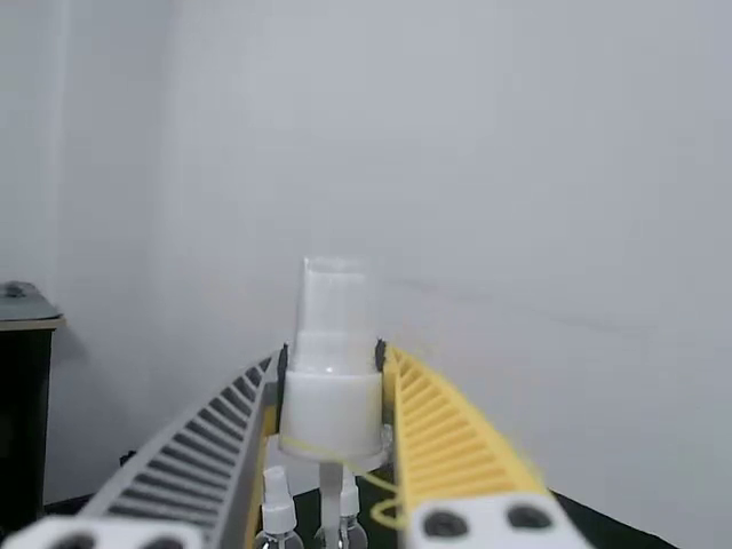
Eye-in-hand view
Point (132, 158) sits 102 cm from the camera.
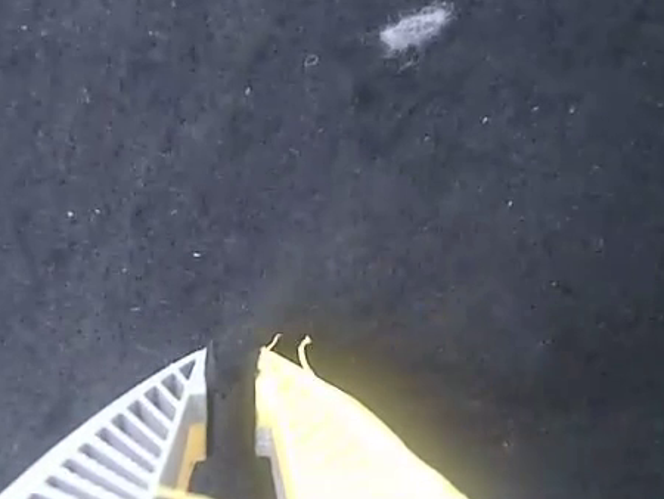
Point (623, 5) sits 14 cm from the camera.
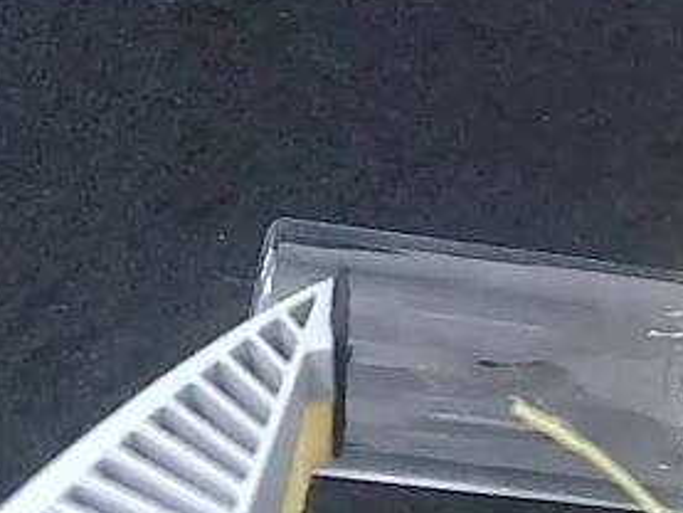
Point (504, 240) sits 24 cm from the camera.
